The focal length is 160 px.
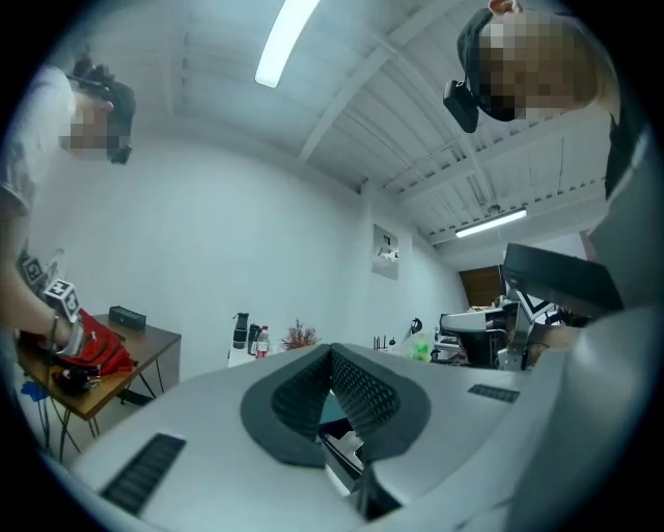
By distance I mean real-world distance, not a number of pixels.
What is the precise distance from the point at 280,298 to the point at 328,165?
1999mm

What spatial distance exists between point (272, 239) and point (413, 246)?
2.761 metres

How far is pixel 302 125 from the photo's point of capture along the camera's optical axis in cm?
151.5

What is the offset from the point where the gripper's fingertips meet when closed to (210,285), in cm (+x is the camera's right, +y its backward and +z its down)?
(-104.3, -100.2, 13.8)

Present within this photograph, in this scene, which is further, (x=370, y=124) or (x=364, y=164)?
(x=364, y=164)

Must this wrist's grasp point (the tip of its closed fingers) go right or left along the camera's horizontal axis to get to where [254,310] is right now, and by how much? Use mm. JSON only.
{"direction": "left", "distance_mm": 709}

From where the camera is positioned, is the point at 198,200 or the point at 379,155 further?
the point at 379,155

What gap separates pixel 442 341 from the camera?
230.0 cm

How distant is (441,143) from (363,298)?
220.6 cm

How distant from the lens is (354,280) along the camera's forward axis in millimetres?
1921

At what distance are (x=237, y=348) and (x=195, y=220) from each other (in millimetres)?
1151

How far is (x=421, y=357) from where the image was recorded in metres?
1.234

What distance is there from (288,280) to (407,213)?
2353 millimetres

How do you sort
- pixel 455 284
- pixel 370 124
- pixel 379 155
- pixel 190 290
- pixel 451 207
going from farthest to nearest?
pixel 455 284
pixel 451 207
pixel 379 155
pixel 370 124
pixel 190 290

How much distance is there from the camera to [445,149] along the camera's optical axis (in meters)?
1.526

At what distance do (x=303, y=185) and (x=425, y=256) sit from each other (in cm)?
302.6

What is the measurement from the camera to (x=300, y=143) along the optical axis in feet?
5.789

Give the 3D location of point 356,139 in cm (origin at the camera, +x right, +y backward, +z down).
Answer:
(29.3, -170.3, -157.6)

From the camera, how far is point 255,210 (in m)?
1.459

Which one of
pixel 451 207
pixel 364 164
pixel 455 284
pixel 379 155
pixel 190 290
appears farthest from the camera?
pixel 455 284

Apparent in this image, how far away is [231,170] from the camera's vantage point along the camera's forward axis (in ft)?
4.504

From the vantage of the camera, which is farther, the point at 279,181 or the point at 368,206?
the point at 368,206

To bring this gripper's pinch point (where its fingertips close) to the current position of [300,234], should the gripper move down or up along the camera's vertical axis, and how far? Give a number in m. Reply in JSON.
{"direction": "up", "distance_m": 0.364}

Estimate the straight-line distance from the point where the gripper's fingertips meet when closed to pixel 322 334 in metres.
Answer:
1.634

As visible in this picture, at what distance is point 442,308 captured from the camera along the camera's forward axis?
11.143ft

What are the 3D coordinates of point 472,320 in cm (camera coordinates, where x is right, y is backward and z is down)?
(20.7, -18.1, 8.7)

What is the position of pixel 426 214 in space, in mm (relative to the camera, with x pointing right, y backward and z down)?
(1949, -2923, -1001)
